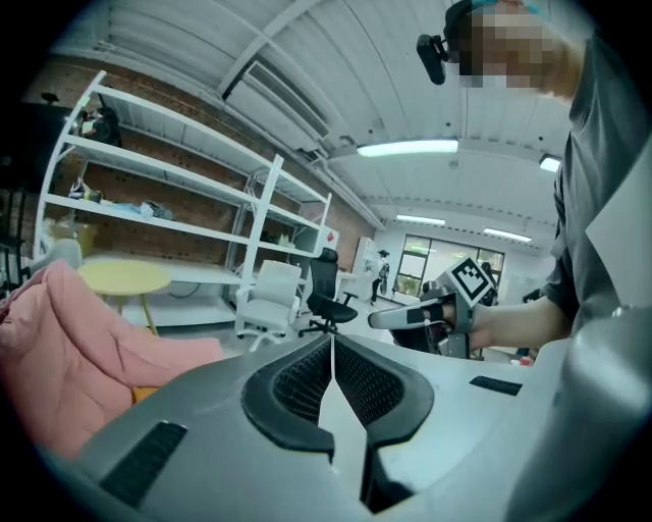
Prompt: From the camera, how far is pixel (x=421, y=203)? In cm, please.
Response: About 329.1 cm from the camera.

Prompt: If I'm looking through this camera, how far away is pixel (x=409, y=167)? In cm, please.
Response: I'd estimate 234.0 cm.

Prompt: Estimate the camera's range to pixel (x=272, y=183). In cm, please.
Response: Close to 152.9 cm.

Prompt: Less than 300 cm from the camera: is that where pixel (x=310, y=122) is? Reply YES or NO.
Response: YES.

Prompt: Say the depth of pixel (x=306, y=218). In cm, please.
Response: Approximately 293.0 cm.

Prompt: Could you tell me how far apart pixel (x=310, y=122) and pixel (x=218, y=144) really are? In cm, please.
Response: 113.5 cm

